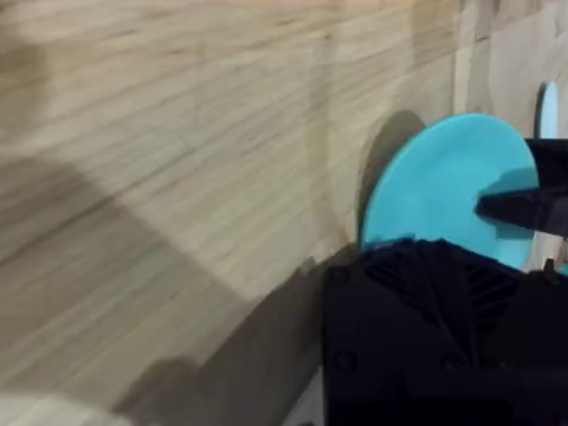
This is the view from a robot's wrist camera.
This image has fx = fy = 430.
what depth is the cyan plate at
Round it. 19 cm
Would you say pixel (427, 286) lies more than 30 cm from where the camera is? No
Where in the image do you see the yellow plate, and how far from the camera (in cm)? I'd need a view that shows the yellow plate, and this one doesn't.
Tell me the distance between pixel (139, 276) and pixel (20, 154). Round it. 4 cm
